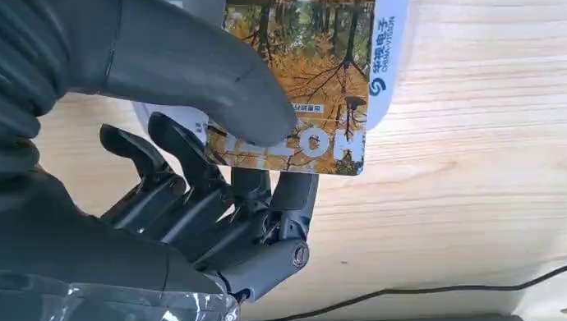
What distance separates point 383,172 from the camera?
0.803ft

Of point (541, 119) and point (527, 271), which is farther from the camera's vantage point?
point (527, 271)

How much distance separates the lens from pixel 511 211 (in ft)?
0.909

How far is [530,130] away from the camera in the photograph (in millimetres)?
224

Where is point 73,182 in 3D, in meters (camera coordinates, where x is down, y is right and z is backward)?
(0.016, -0.149, -0.250)

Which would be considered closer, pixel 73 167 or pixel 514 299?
pixel 73 167

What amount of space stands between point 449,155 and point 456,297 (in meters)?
0.208

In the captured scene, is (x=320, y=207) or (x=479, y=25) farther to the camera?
(x=320, y=207)

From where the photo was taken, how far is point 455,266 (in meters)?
0.328

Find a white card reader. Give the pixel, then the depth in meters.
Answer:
(389, 26), 0.156 meters

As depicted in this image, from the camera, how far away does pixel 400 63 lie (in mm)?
192

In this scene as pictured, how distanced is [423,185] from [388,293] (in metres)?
0.151

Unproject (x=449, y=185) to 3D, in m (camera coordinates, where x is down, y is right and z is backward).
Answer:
(0.018, 0.120, -0.255)

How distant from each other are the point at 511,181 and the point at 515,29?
119 millimetres

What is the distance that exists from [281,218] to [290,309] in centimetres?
28.0

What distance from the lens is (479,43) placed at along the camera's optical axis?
0.612 feet

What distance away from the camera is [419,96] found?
206 mm

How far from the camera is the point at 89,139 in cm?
22.9
